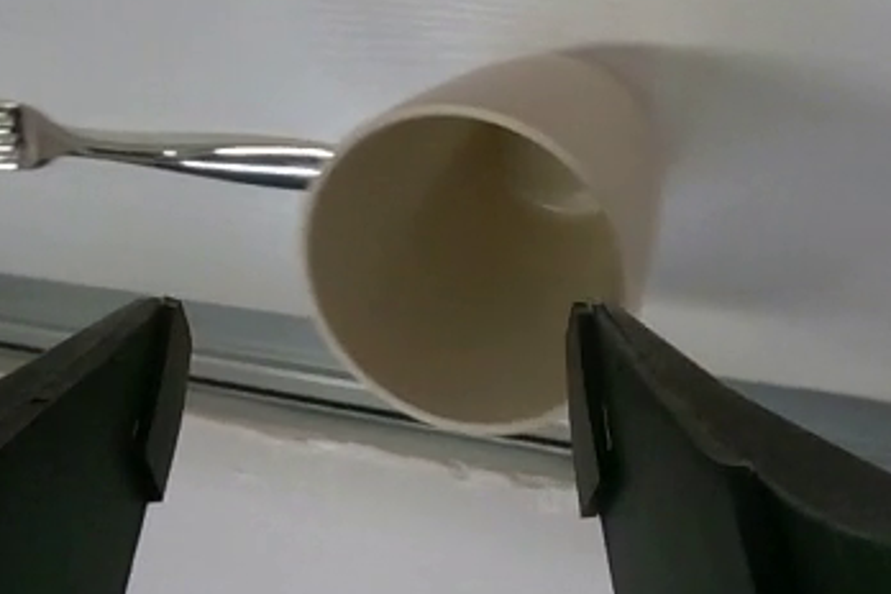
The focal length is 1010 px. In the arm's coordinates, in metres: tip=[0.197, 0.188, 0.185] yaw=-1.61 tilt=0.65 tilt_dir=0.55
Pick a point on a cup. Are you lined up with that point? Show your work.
Cup: pixel (467, 262)
Spot straight below the gripper: (596, 108)
Offset right in the picture ≈ -0.028 m
Offset up in the picture ≈ -0.041 m
Picture right, in the arm's axes = (cos(yaw), sin(yaw)) = (cos(-1.61), sin(-1.61)) = (-0.039, -0.999)
Picture up, in the arm's axes = (-sin(yaw), cos(yaw)) = (0.999, -0.039)
Move = offset right × picture right + offset up × picture up = -0.028 × (-0.039, -0.999) + (-0.041) × (0.999, -0.039) = (-0.040, 0.030) m
Target = tip + move = (0.197, 0.188) + (-0.040, 0.030) = (0.157, 0.218) m
Distance to move = √((-0.040)² + 0.030²) = 0.050 m
Lined up (within 0.02 m)? 0.050 ≥ 0.02, so no
